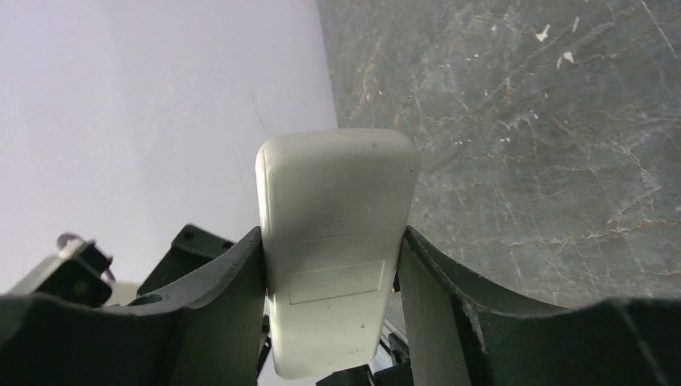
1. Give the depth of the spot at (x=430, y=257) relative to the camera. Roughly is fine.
11 cm.
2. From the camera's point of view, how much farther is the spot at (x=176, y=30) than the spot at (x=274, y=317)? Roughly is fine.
54 cm.
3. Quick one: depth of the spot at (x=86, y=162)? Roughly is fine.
66 cm.
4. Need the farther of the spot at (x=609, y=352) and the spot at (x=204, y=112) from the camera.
The spot at (x=204, y=112).
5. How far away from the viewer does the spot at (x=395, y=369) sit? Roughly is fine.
50 cm.
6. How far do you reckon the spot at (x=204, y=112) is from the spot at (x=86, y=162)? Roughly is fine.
24 cm.
